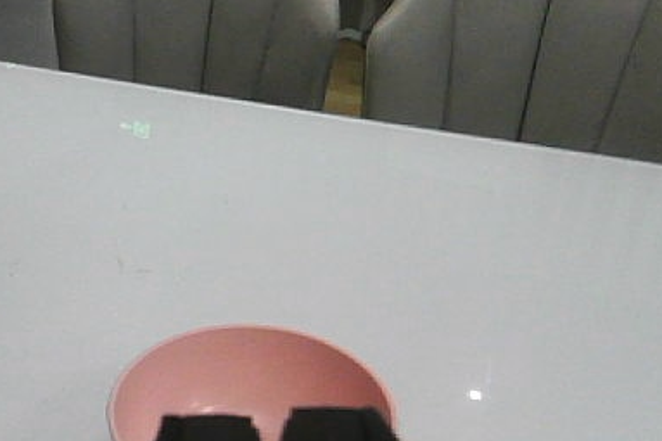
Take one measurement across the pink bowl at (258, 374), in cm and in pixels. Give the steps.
Actual size ≈ 13.6 cm
Opposite edges: (109, 405), (387, 391)
Apparent size = √((387 − 109)² + (405 − 391)²) = 278 px
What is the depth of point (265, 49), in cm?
138.7
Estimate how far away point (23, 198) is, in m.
0.717
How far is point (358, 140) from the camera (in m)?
0.879
